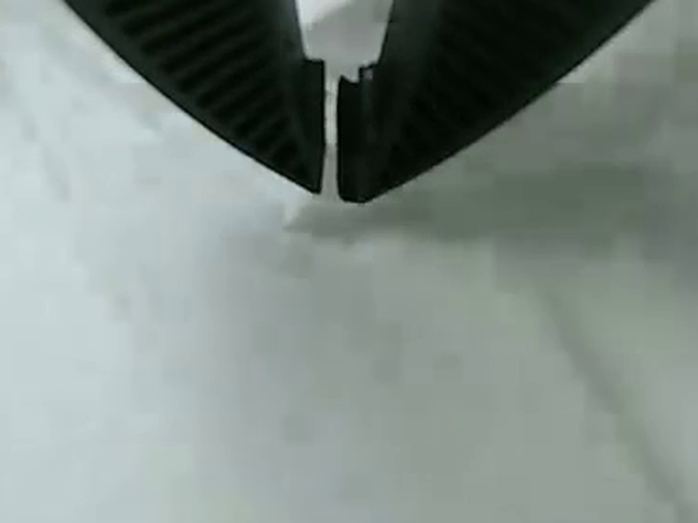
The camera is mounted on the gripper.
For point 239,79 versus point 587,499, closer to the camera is point 239,79.
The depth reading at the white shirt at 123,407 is 144mm.
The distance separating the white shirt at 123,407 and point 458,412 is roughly 57mm.
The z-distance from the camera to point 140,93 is 156mm.
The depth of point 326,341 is 144mm.
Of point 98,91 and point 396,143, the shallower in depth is point 396,143.
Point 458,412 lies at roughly 141mm from the camera.
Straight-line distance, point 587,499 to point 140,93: 105mm.
